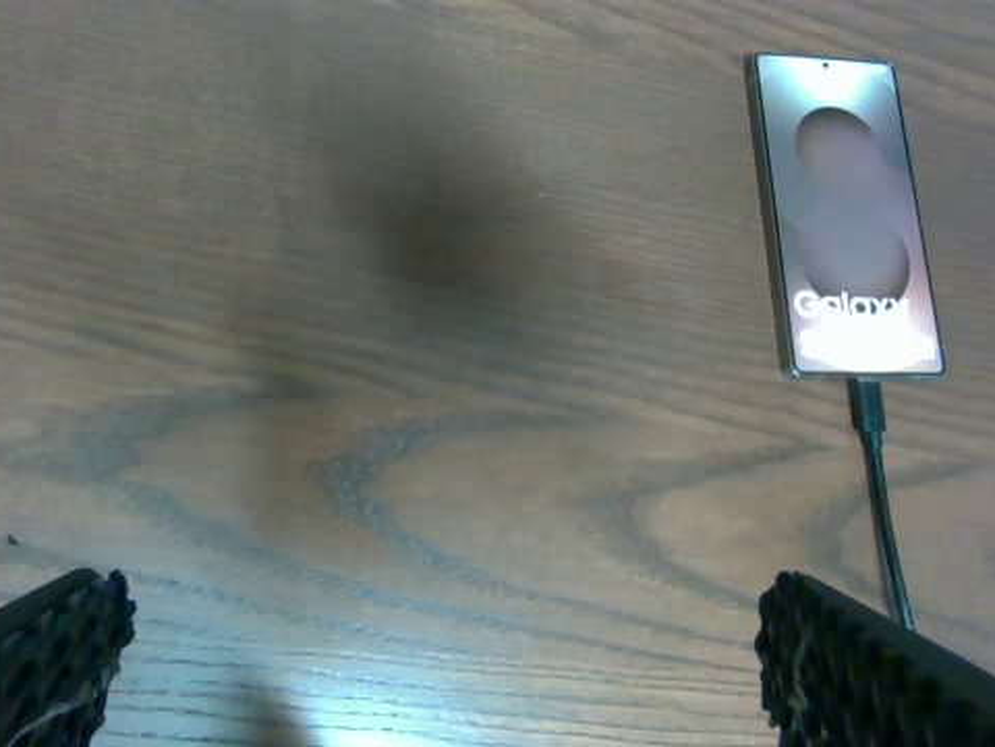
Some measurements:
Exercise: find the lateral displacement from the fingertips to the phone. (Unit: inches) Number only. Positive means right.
+7.3
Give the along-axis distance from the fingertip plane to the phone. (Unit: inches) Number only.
9.1
